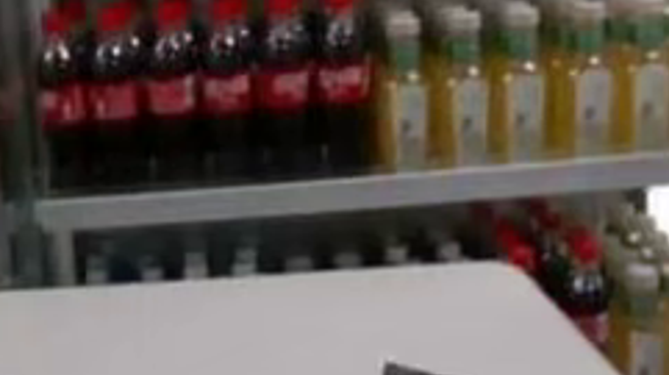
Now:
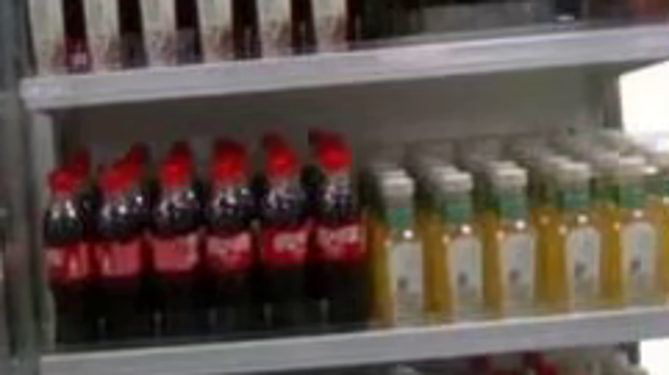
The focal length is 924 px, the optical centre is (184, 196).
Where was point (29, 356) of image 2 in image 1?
[24, 202]
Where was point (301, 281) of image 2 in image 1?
[301, 126]
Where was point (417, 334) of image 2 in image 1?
[419, 179]
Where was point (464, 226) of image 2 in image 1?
[472, 68]
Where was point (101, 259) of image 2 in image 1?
[95, 103]
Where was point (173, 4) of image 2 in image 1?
out of view
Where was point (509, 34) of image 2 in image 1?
out of view
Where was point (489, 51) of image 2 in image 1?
out of view
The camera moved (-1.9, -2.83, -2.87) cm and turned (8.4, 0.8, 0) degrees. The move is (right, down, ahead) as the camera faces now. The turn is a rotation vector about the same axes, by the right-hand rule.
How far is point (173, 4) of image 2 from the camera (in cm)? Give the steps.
In image 1: out of view, so can't triangulate
Estimated depth ≈ 120.6 cm
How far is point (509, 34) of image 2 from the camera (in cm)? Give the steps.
In image 1: out of view, so can't triangulate
Estimated depth ≈ 117.3 cm
